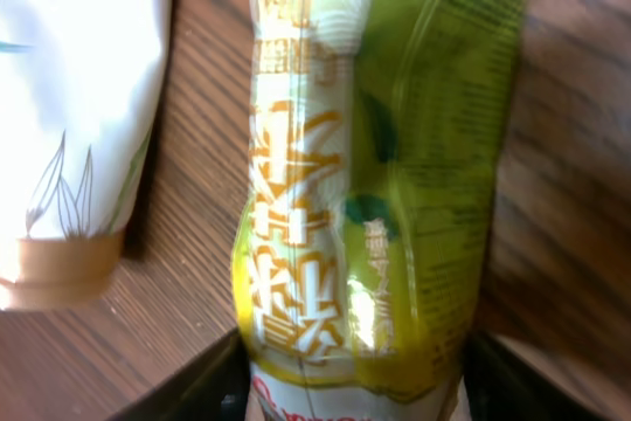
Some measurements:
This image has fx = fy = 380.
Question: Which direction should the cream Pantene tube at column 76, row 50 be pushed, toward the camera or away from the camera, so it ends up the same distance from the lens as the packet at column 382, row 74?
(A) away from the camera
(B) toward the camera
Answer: (B) toward the camera

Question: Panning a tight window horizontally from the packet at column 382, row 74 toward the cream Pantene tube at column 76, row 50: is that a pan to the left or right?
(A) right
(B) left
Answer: (B) left

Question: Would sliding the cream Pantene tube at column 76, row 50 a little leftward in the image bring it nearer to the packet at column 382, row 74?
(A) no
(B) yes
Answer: (A) no

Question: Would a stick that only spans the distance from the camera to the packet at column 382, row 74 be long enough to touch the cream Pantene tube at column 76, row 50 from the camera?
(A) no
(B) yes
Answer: (A) no

